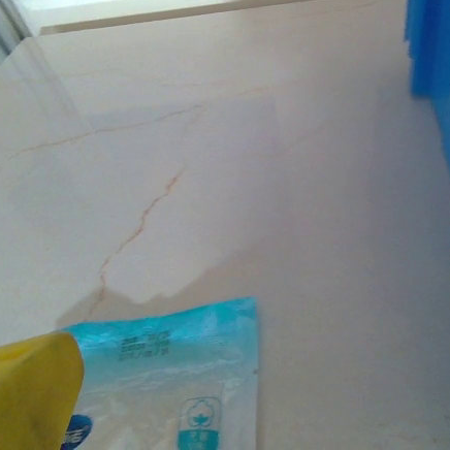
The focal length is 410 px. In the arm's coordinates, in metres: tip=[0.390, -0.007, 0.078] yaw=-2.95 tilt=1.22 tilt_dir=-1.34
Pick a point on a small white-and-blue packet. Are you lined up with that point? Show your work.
Small white-and-blue packet: pixel (172, 378)
Where the gripper would land if it went straight down: (303, 430)
Error right in the picture: about -0.049 m
Error up in the picture: about 0.020 m
Picture right, in the arm's axes = (cos(yaw), sin(yaw)) = (cos(-2.95), sin(-2.95)) = (-0.982, -0.190)
Picture up, in the arm's axes = (-sin(yaw), cos(yaw)) = (0.190, -0.982)
Move = error right * picture right + error up * picture up = -0.049 * (-0.982, -0.190) + 0.020 * (0.190, -0.982) = (0.052, -0.010) m
New position = tip + move = (0.390, -0.007) + (0.052, -0.010) = (0.442, -0.017) m
Distance to move = sqrt(0.052^2 + (-0.010)^2) = 0.053 m
Lined up (within 0.02 m)? 0.053 >= 0.02, so no
